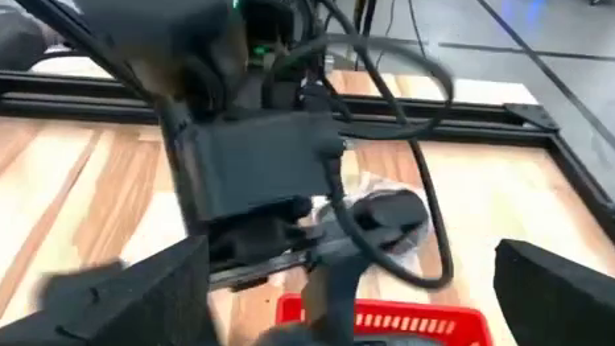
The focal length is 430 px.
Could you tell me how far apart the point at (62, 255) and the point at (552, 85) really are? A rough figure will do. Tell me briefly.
About 297 centimeters, straight-line.
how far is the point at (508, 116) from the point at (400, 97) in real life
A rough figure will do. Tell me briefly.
Roughly 16 centimeters in a straight line.
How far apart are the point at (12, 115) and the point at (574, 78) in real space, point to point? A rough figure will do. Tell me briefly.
About 316 centimeters, straight-line.
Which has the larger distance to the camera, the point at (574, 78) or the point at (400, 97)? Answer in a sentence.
That would be the point at (574, 78).
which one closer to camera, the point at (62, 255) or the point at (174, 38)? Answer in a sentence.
The point at (174, 38) sits closer.
